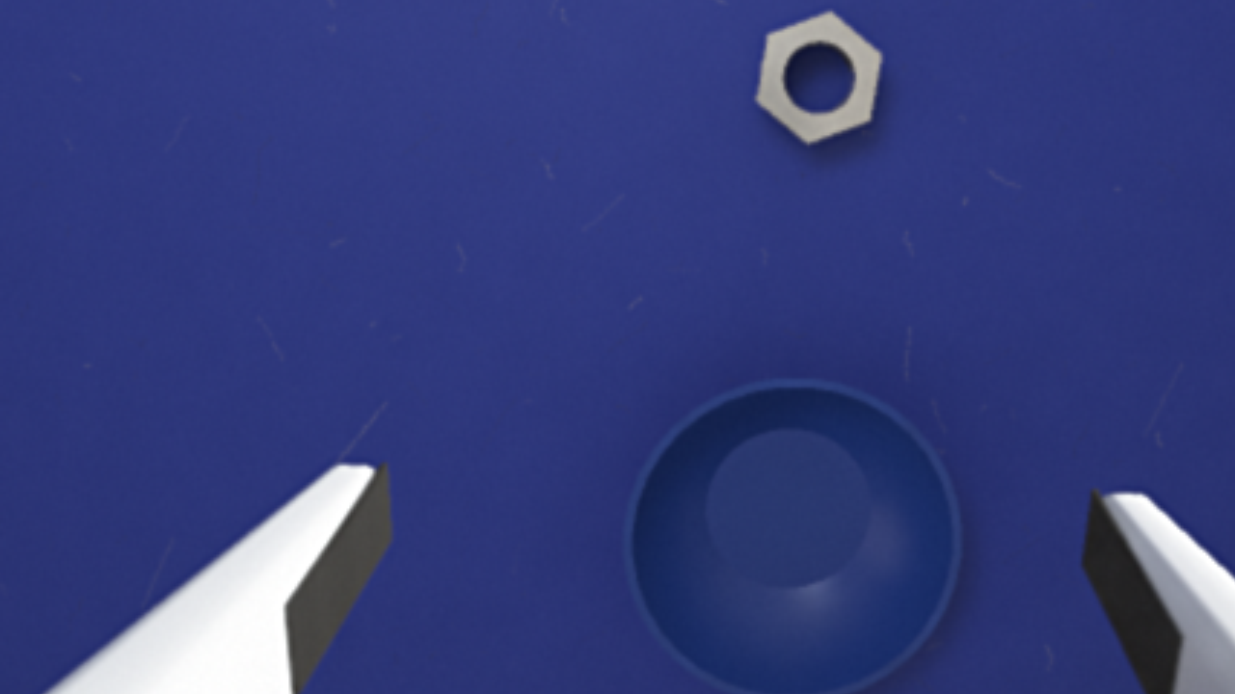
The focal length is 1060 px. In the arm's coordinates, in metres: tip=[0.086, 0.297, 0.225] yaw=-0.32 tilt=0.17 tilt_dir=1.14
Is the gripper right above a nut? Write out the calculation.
Nut: at (860, 76)
Spot straight below the gripper: (736, 223)
Error right in the image ≈ 0.040 m
Error up in the image ≈ 0.053 m
Image right, in the arm's axes = (cos(yaw), sin(yaw)) = (cos(-0.32), sin(-0.32)) = (0.949, -0.315)
Image up, in the arm's axes = (-sin(yaw), cos(yaw)) = (0.315, 0.949)
Move = error right × image right + error up × image up = 0.040 × (0.949, -0.315) + 0.053 × (0.315, 0.949) = (0.055, 0.038) m
Target = tip + move = (0.086, 0.297) + (0.055, 0.038) = (0.141, 0.335) m
Distance to move = √(0.055² + 0.038²) = 0.067 m
Lined up (within 0.02 m)? 0.067 ≥ 0.02, so no
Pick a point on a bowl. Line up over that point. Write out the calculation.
Bowl: at (793, 542)
Spot straight below the gripper: (736, 223)
Error right in the image ≈ 0.026 m
Error up in the image ≈ -0.116 m
Image right, in the arm's axes = (cos(yaw), sin(yaw)) = (cos(-0.32), sin(-0.32)) = (0.949, -0.315)
Image up, in the arm's axes = (-sin(yaw), cos(yaw)) = (0.315, 0.949)
Move = error right × image right + error up × image up = 0.026 × (0.949, -0.315) + (-0.116) × (0.315, 0.949) = (-0.012, -0.118) m
Target = tip + move = (0.086, 0.297) + (-0.012, -0.118) = (0.074, 0.179) m
Distance to move = √((-0.012)² + (-0.118)²) = 0.119 m
Lined up before moving (within 0.02 m)? 0.119 ≥ 0.02, so no
